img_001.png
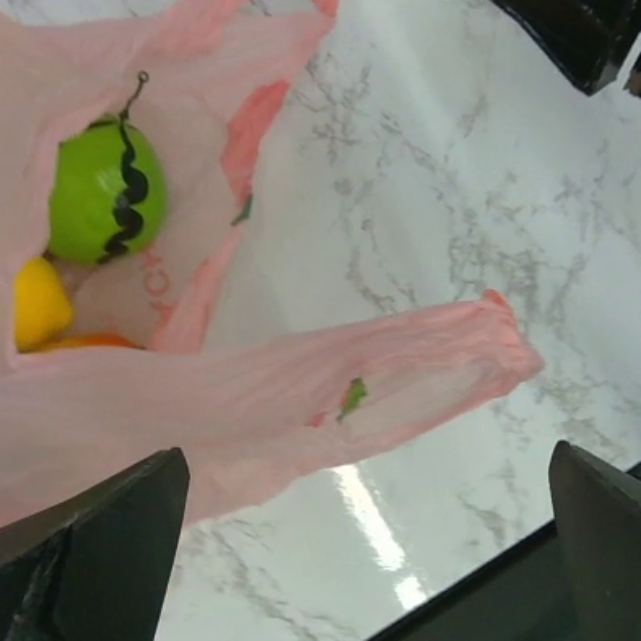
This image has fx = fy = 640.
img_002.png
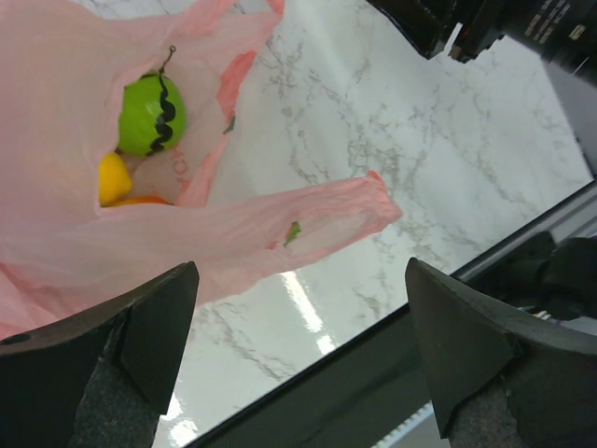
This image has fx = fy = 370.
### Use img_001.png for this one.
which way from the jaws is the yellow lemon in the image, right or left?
left

